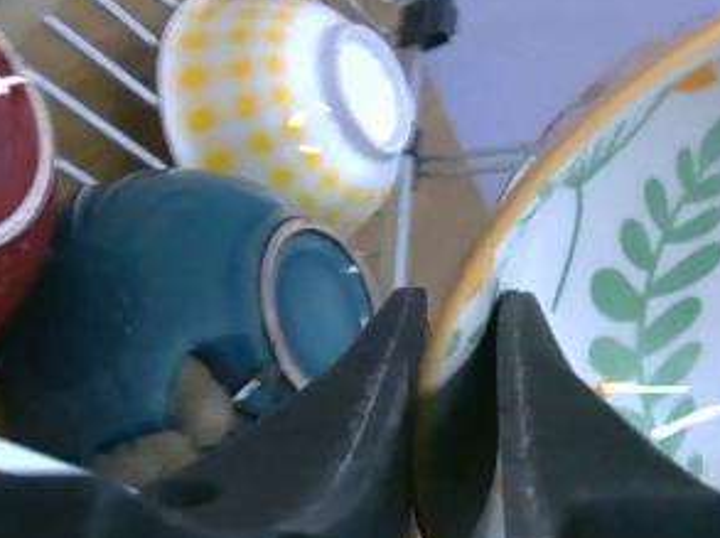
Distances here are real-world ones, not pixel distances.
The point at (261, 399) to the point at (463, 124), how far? roughly 473 millimetres
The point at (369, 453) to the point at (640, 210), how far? roughly 82 millimetres
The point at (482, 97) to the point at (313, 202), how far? roughly 358 millimetres
